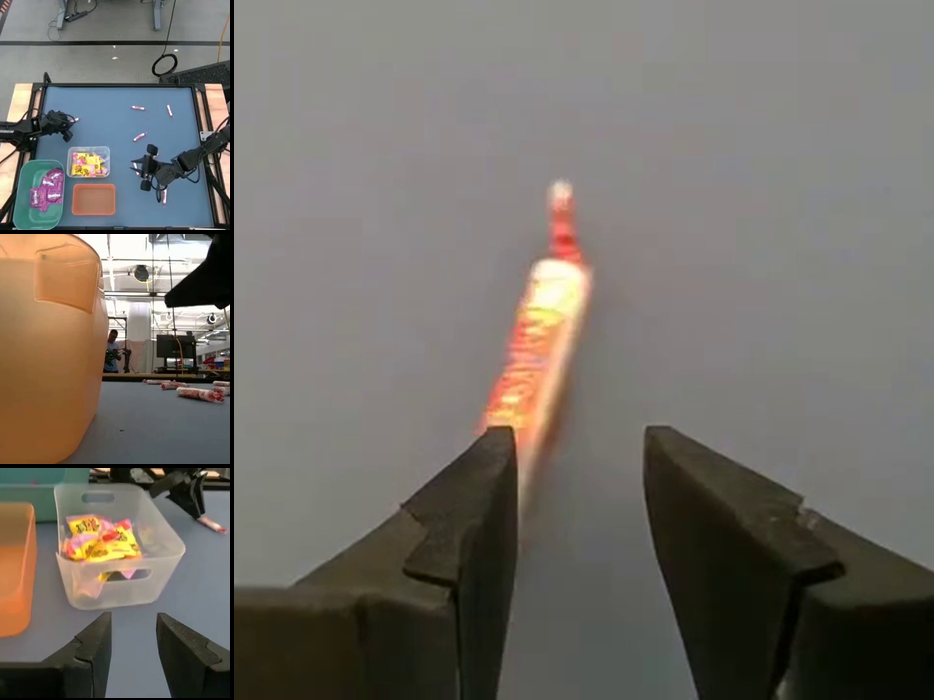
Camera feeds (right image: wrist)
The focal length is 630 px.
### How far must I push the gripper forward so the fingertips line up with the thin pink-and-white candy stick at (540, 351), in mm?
About 27 millimetres

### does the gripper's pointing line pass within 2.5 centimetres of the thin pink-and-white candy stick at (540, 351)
Yes

